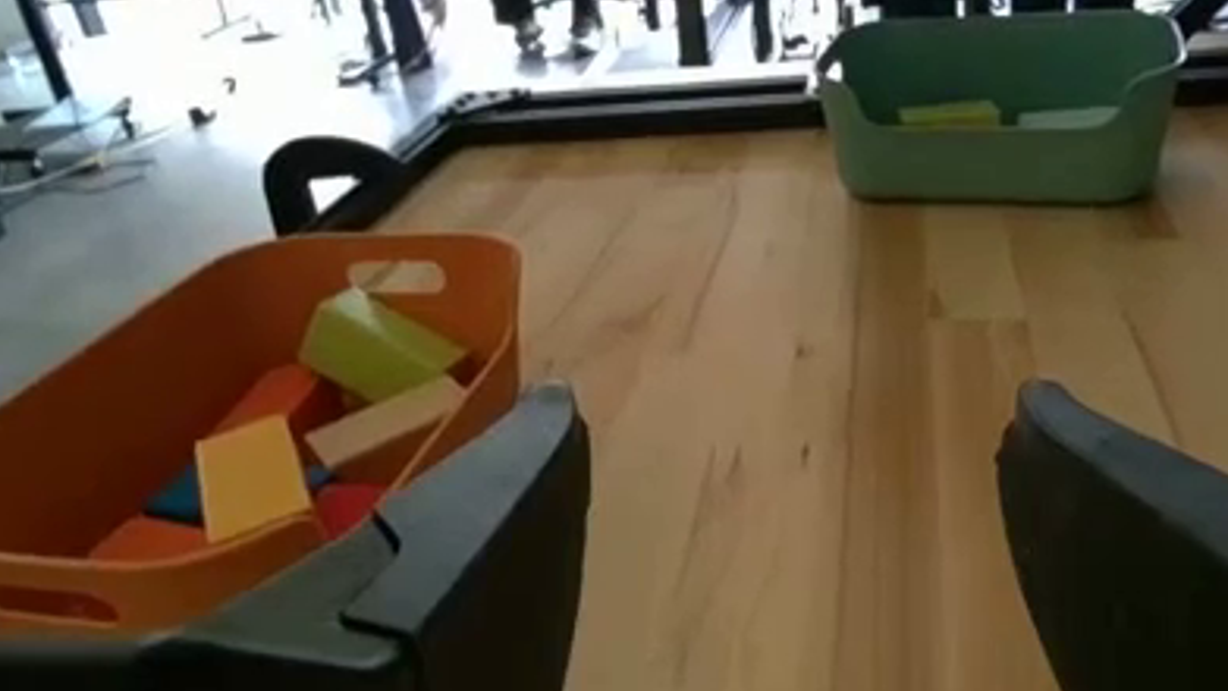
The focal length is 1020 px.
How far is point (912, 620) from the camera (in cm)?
28.2
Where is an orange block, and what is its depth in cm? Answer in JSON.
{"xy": [252, 491], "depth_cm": 30.1}
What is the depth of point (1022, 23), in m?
0.539
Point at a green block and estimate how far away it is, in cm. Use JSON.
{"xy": [369, 350], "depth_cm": 39.6}
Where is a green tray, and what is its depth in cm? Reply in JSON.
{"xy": [1075, 73], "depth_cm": 54.4}
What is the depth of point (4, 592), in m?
0.266
